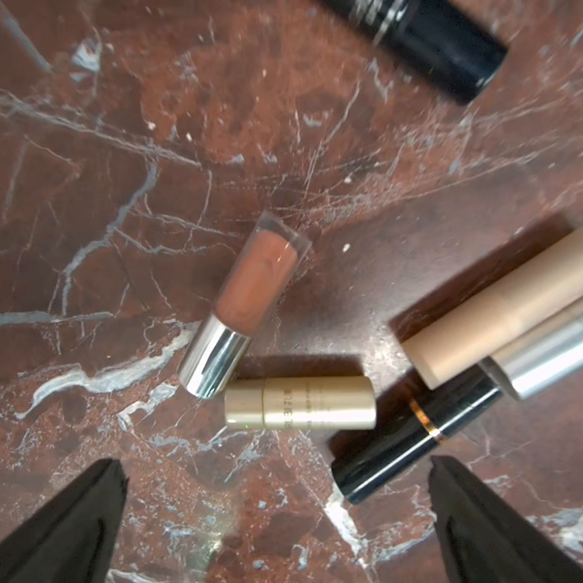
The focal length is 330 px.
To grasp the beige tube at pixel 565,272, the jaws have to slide right.
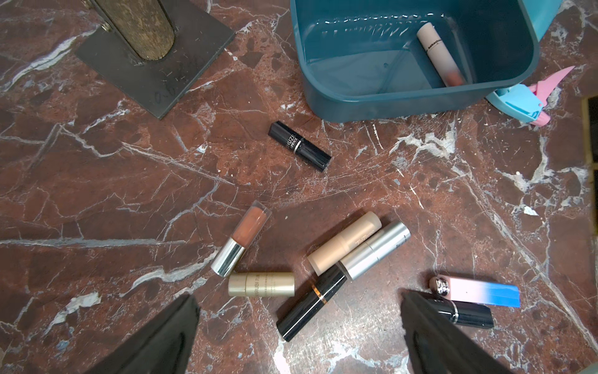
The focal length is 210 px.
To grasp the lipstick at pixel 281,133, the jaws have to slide left.
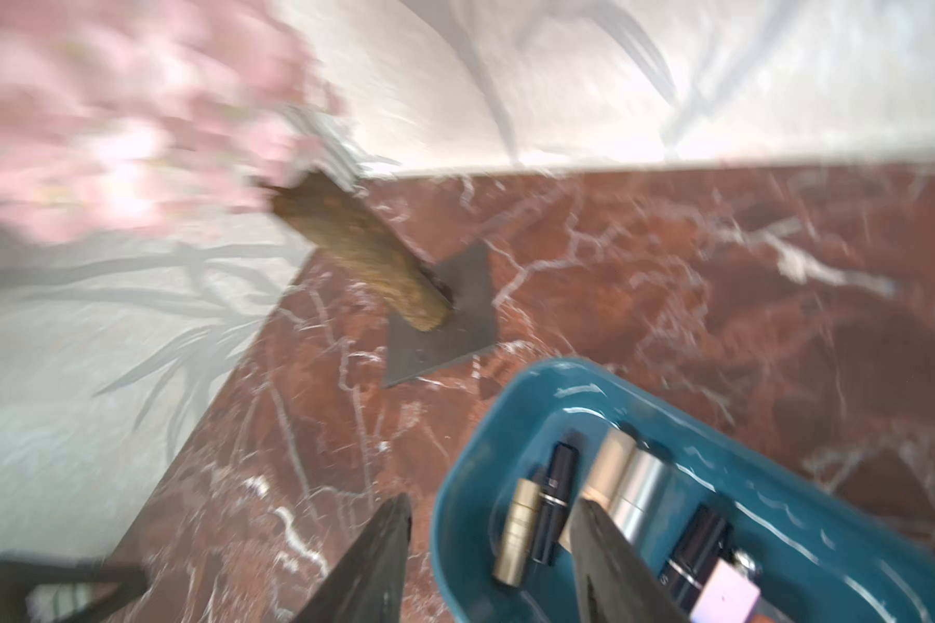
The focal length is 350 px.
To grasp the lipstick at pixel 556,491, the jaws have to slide right.
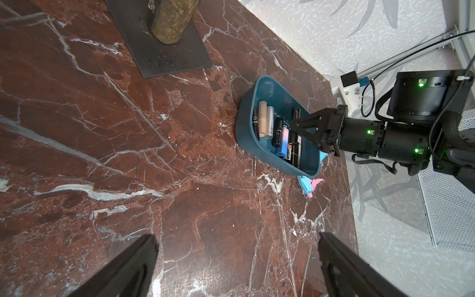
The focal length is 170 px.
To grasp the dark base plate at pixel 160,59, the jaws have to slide left.
